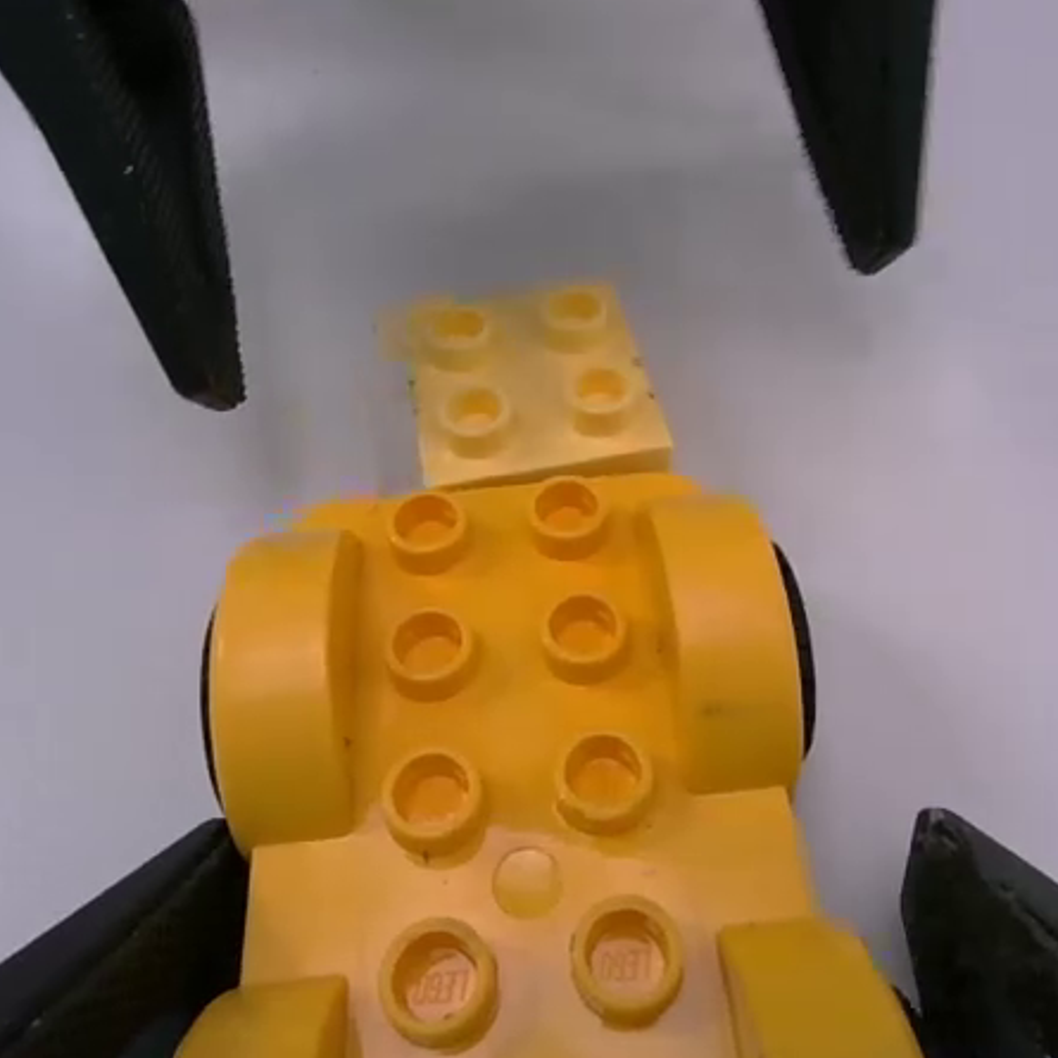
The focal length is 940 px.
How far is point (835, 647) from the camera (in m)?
0.12
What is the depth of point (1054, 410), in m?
0.14
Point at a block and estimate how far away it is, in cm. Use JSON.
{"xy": [529, 383], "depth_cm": 12.5}
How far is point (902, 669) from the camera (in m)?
0.12
